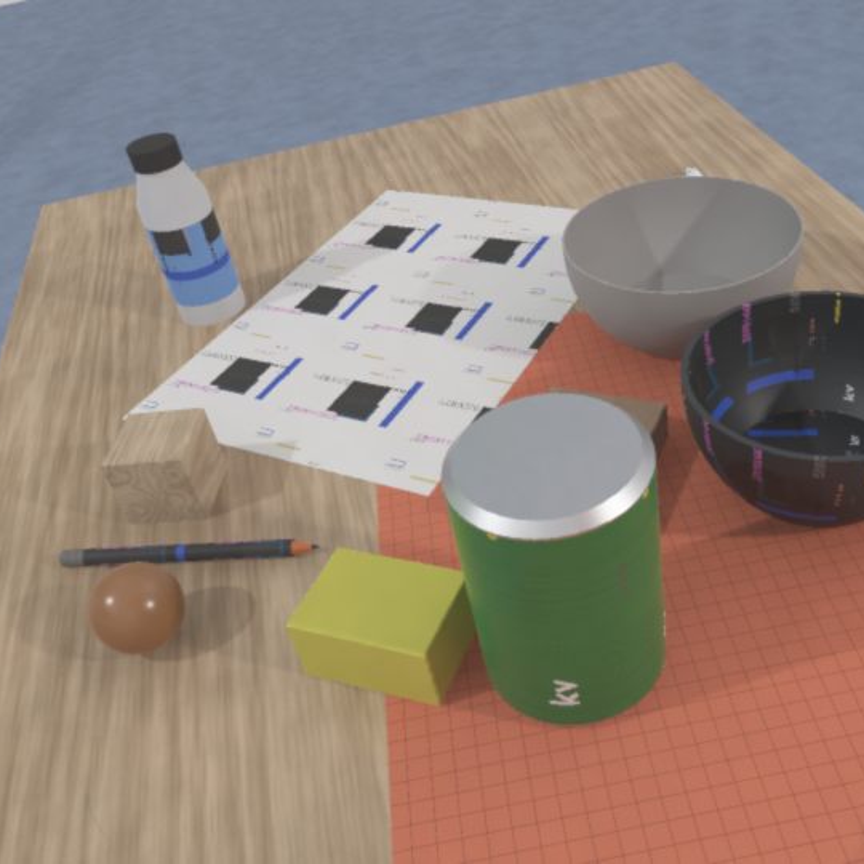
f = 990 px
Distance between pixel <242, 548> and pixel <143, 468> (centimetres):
6
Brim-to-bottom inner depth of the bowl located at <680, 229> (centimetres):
5
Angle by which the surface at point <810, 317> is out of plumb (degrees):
7
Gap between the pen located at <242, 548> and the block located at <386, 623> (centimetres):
4
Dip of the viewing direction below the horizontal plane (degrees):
38
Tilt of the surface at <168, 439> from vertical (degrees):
90
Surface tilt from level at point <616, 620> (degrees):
90
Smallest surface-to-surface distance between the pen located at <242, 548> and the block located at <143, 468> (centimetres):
2
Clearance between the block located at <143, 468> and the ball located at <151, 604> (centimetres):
6
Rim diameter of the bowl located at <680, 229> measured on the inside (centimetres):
13
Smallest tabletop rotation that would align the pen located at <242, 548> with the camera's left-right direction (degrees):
8
